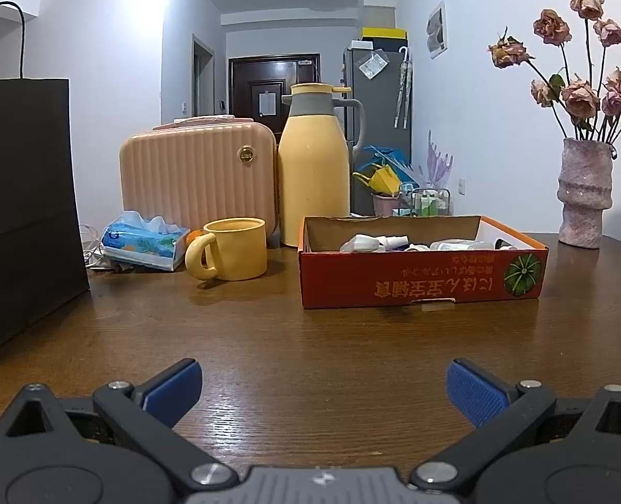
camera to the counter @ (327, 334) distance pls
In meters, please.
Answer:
0.394
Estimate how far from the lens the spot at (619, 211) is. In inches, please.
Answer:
30.6
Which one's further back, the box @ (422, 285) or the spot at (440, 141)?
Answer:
spot at (440, 141)
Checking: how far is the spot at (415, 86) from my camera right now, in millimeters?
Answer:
2859
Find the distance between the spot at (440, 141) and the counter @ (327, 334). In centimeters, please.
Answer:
229.1
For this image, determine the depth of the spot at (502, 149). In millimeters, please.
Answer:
1512
